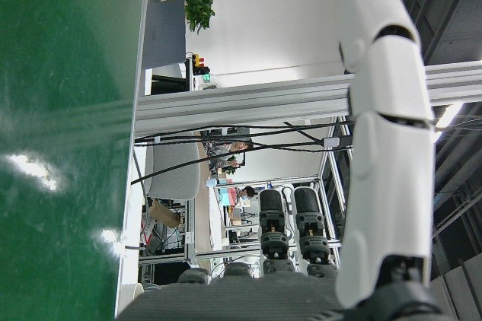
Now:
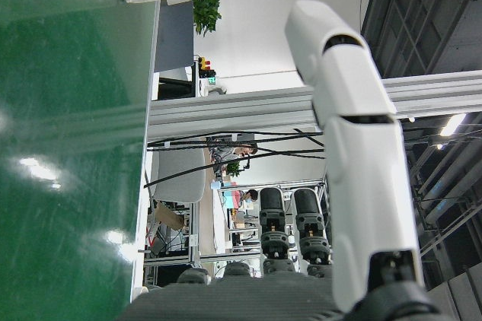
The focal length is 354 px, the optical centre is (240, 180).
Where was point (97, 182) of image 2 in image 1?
[90, 178]
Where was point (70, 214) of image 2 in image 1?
[63, 212]
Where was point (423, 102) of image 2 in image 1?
hidden
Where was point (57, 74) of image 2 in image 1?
[47, 68]
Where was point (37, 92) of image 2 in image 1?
[27, 87]
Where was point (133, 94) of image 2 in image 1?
[126, 90]
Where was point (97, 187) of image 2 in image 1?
[90, 184]
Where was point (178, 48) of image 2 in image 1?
[172, 44]
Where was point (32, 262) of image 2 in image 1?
[24, 261]
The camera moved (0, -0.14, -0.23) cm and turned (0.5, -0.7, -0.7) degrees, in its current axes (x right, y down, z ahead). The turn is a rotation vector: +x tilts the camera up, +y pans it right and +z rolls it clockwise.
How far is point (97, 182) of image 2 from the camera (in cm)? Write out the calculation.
Match in image 1: (90, 178)
Lens distortion: small
Without the rotation = (90, 178) rotated by (-0.5, 0.7, 0.7) degrees = (95, 179)
Parallax in y = 179 - 182 = -3 px, too small to triangulate
Depth by eye ≈ 22.8 cm
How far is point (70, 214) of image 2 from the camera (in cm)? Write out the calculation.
Match in image 1: (63, 212)
Lens distortion: small
Without the rotation = (63, 212) rotated by (-0.5, 0.7, 0.7) degrees = (68, 213)
Parallax in x = 68 - 70 = -2 px, too small to triangulate
Depth by eye ≈ 19.1 cm
